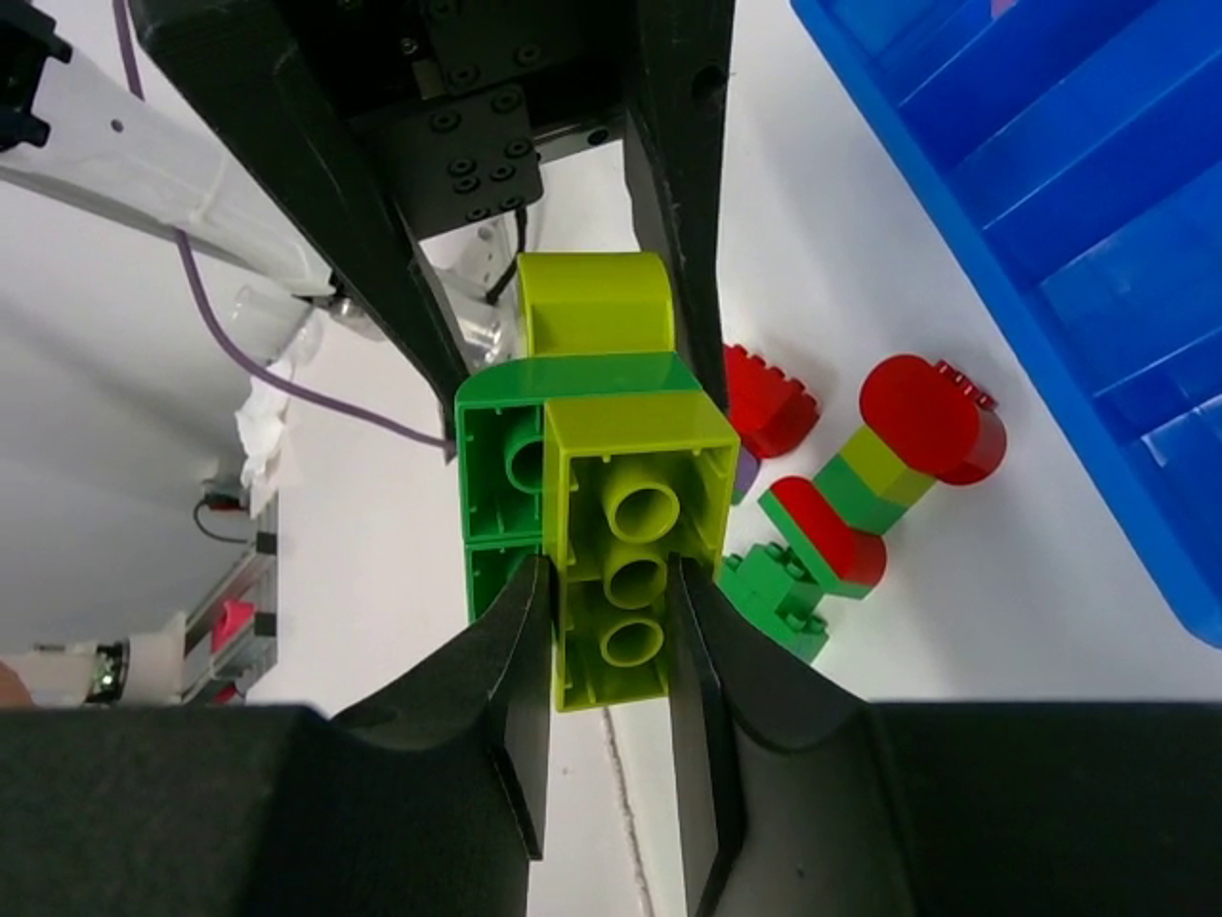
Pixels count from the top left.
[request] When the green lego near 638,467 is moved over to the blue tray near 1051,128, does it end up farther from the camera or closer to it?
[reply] farther
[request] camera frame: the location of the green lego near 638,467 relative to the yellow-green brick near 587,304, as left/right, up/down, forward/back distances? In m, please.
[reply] right: 0.010 meters, down: 0.033 meters and back: 0.024 meters
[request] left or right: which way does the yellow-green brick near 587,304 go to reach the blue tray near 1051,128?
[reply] right
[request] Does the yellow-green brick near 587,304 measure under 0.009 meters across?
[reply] nope
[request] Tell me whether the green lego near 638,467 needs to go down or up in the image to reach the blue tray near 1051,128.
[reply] up
